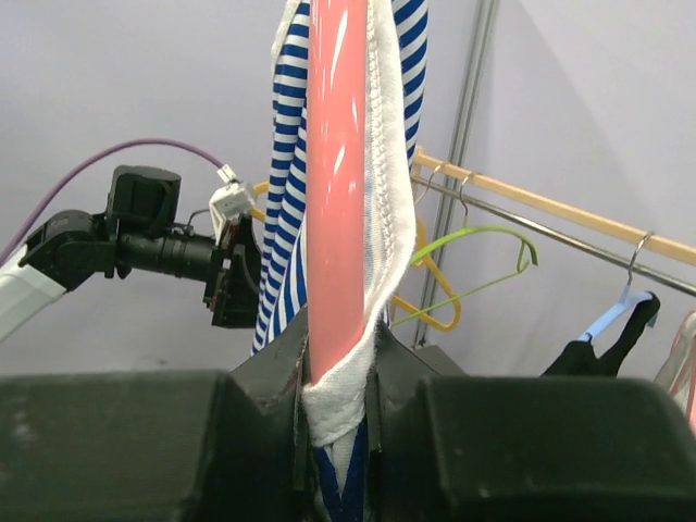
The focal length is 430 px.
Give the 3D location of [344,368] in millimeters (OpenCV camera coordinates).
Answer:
(-1, 21, 84)

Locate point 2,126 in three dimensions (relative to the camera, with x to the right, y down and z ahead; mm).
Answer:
(-527, -203, 640)

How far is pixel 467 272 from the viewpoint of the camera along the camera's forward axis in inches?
42.23

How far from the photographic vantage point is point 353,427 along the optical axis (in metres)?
0.087

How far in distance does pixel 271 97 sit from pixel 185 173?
21.5 centimetres

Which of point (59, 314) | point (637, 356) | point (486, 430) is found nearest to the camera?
point (486, 430)

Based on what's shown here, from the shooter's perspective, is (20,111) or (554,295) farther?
(554,295)

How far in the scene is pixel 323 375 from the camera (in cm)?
8.6

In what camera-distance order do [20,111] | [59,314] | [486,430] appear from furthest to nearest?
[59,314] > [20,111] > [486,430]

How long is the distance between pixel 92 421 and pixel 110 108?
802mm

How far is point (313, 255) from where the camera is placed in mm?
83

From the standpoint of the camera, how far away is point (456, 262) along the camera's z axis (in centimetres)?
110.7

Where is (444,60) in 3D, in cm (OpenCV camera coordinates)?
(20.8, -44.0, 93.0)

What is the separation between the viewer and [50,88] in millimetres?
647

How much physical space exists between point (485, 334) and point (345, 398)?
101.9 centimetres

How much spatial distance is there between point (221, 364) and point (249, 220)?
1.967 feet

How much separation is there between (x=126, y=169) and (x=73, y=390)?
19.66 inches

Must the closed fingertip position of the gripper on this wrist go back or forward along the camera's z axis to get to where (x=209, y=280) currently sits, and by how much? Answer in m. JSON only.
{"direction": "forward", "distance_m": 0.349}

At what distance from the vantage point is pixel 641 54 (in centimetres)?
66.2

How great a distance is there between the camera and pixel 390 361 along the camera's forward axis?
89 millimetres

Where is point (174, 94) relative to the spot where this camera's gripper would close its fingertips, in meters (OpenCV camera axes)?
(-0.298, -0.304, 0.576)

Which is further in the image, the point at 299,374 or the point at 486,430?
the point at 299,374

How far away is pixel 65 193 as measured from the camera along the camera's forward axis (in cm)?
71.9

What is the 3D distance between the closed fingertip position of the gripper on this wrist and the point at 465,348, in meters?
1.028

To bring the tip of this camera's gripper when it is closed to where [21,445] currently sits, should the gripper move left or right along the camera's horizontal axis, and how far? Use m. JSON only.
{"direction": "left", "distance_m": 0.021}

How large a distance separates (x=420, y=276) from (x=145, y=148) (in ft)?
2.438

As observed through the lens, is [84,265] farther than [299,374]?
Yes
